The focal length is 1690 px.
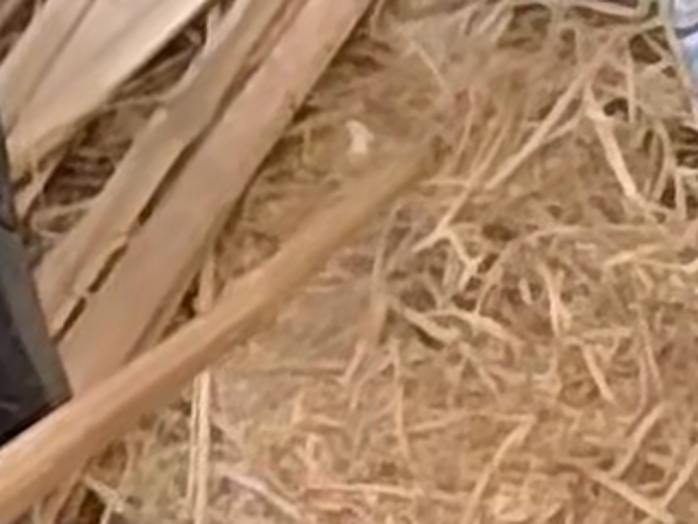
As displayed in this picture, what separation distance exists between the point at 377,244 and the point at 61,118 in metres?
0.162

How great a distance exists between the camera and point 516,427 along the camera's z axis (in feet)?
2.467

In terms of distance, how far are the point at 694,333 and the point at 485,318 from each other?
94 millimetres

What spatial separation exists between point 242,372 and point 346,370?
50 millimetres

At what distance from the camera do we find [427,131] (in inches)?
32.54

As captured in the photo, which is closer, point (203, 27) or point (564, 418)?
point (564, 418)

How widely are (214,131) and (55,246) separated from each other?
8.8 centimetres

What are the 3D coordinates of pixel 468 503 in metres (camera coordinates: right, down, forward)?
(0.053, 0.106, 0.751)

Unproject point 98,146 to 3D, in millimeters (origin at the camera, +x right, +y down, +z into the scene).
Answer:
(-118, -55, 834)

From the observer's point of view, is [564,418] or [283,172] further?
[283,172]

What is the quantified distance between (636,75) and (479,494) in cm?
20.2

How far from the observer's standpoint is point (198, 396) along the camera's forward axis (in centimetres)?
79.6

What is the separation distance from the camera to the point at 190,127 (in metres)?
0.808

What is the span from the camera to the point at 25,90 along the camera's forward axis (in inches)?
32.82

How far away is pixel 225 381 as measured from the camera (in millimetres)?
797

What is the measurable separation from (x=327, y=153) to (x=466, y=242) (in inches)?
3.87

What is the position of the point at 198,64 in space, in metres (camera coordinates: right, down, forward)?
(-0.071, -0.094, 0.822)

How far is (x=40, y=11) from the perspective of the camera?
0.858 metres

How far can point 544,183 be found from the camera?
0.768 metres

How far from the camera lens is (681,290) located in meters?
0.740
